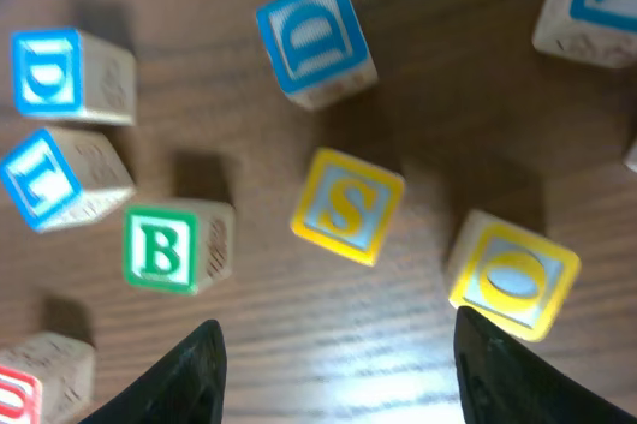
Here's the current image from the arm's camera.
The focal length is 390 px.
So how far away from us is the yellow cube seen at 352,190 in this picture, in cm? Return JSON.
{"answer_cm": 12.5}

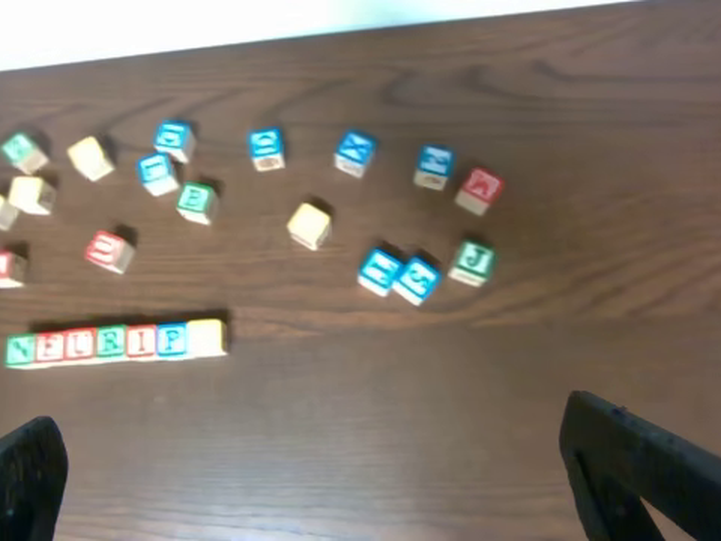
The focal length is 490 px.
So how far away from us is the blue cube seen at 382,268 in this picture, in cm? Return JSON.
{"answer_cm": 45.1}

